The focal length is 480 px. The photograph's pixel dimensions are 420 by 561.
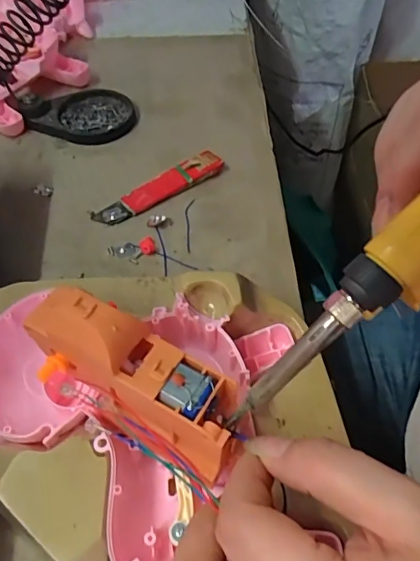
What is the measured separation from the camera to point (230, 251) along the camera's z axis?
32.1cm

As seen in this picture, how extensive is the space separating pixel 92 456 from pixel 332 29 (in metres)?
0.75

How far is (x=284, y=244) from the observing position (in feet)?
1.06

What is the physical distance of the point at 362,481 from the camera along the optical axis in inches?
5.92

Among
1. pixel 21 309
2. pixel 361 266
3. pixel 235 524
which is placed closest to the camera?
pixel 235 524

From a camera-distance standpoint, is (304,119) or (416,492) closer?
(416,492)

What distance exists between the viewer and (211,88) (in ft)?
1.43

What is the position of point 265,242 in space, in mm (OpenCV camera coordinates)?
(37, -26, 323)

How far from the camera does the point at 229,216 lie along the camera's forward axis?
0.34 m

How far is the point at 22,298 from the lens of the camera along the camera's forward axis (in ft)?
0.78

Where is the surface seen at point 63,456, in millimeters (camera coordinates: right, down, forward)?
(-58, 70, 191)

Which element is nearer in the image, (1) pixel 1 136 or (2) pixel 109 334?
(2) pixel 109 334

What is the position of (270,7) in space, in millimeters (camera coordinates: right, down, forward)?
(94, -423, 747)

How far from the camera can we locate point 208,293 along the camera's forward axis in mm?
239

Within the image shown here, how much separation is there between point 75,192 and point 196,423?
0.24 metres

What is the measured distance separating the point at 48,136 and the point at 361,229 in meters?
0.72

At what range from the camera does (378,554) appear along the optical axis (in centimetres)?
13.2

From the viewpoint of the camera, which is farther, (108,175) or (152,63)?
(152,63)

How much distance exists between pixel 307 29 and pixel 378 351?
0.59 m

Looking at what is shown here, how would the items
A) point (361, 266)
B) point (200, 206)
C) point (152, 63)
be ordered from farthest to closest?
point (152, 63) > point (200, 206) > point (361, 266)

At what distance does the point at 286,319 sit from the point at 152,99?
0.27 metres

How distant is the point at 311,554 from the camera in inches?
5.14

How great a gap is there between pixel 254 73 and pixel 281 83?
0.36 meters
